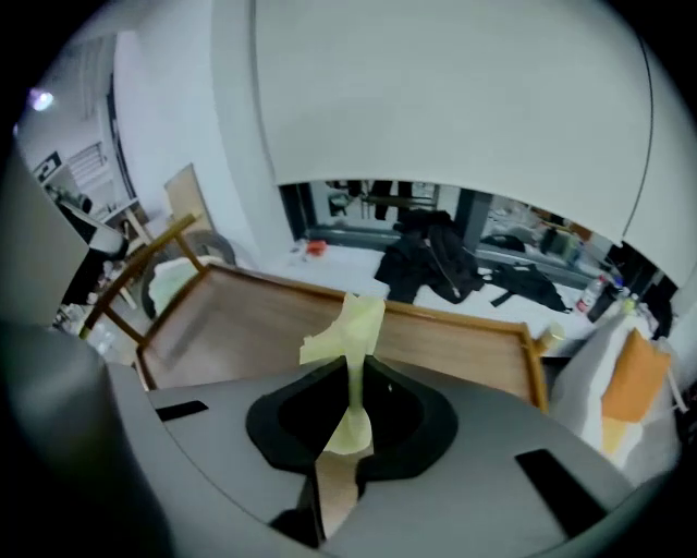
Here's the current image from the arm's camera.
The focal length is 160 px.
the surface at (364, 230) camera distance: 38.1 inches
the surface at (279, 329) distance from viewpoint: 8.3 inches
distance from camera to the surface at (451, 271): 23.3 inches
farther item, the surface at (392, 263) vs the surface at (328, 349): the surface at (392, 263)
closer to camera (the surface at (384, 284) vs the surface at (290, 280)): the surface at (290, 280)
